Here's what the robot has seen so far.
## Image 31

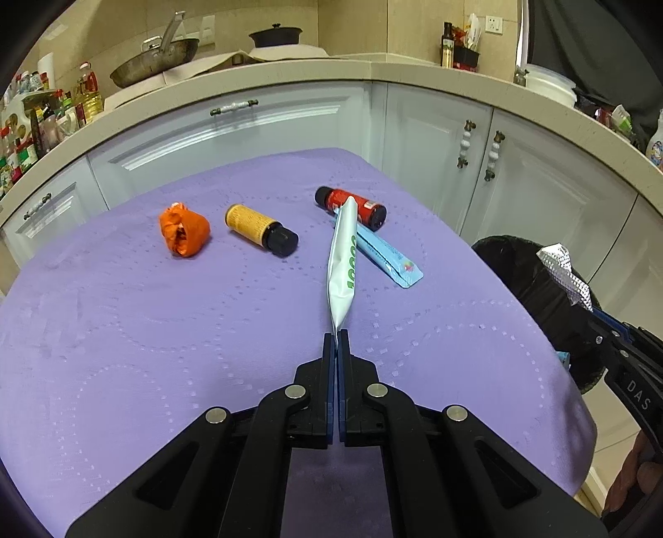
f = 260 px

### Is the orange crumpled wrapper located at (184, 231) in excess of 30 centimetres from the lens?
No.

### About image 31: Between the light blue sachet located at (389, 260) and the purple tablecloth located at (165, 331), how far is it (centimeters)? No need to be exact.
17

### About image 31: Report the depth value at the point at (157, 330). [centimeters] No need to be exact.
15

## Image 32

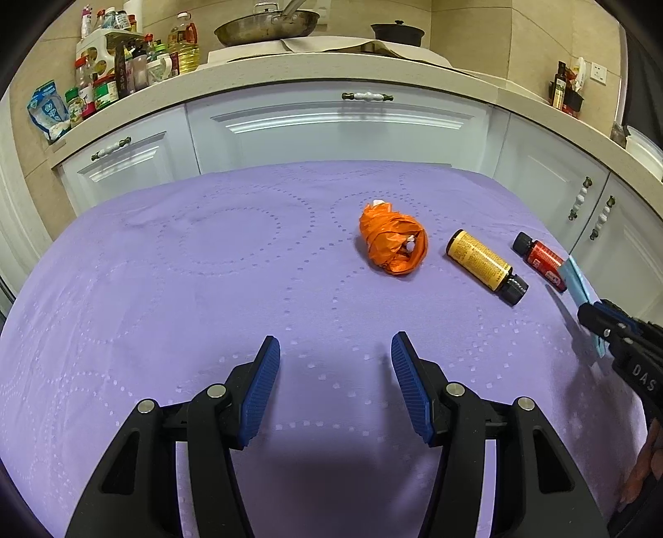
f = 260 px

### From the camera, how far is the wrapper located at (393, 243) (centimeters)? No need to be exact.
16

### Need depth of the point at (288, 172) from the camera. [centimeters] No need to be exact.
31

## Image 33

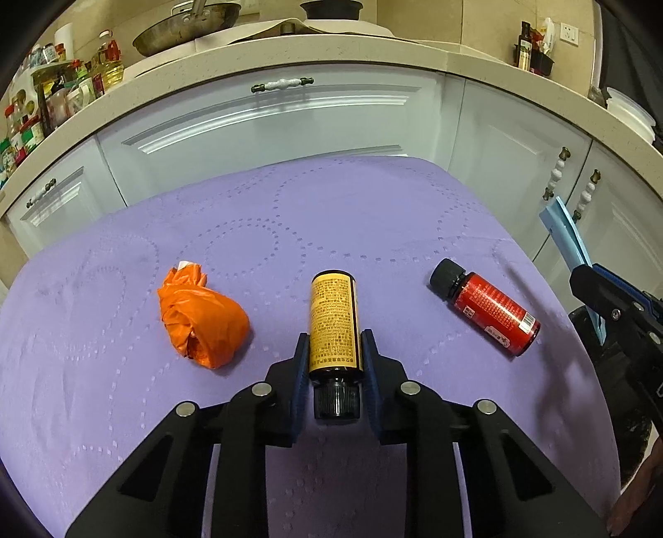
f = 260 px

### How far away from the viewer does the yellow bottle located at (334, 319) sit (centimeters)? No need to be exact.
11

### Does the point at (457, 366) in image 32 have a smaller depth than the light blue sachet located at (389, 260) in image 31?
Yes.

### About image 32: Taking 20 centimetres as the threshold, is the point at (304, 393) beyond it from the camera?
No.

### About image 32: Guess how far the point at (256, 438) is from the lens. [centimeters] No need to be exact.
10

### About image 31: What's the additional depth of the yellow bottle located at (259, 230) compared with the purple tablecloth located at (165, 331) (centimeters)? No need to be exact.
4

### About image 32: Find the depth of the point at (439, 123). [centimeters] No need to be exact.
55

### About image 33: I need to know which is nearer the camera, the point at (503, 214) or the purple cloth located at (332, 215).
purple cloth located at (332, 215)

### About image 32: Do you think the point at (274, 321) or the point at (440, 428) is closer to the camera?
point at (440, 428)

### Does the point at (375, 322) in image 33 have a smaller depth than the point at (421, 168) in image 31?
Yes.

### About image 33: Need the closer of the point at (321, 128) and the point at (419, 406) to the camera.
point at (419, 406)

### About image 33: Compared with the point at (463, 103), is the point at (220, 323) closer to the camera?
Yes.

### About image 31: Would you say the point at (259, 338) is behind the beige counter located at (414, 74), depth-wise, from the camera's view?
No.

